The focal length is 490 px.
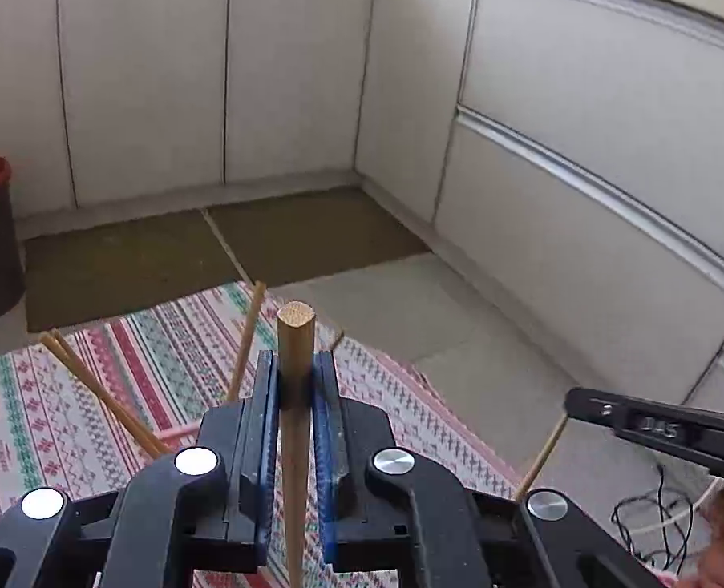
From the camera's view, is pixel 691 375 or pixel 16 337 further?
pixel 16 337

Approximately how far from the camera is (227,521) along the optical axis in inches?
2.83

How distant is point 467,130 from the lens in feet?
3.345

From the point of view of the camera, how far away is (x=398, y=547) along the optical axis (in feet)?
0.239

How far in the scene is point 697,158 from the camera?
1.971ft

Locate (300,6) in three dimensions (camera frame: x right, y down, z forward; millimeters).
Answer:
(-136, -704, 1061)

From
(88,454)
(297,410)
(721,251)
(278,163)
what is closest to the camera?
(297,410)

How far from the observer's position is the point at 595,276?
2.732 ft

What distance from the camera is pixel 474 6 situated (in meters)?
0.882

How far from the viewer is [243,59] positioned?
42.38 inches

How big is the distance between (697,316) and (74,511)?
838 millimetres

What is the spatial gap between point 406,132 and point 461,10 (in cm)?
36.1

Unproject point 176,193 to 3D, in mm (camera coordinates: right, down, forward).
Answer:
(-484, -261, 1216)

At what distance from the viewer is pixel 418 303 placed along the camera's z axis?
1116 mm

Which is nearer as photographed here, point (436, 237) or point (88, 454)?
point (88, 454)

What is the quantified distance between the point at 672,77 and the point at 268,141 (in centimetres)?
99.3

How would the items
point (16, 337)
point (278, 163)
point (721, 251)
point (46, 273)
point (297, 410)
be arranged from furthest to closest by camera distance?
1. point (278, 163)
2. point (46, 273)
3. point (16, 337)
4. point (721, 251)
5. point (297, 410)

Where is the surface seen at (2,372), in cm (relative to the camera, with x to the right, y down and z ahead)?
(-39.8, 9.9, 44.5)

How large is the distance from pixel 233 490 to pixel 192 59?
1154mm

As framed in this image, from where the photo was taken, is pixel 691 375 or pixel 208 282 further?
pixel 208 282

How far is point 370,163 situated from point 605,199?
0.753 m

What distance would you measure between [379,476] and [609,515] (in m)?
0.836

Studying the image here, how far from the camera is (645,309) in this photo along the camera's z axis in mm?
751
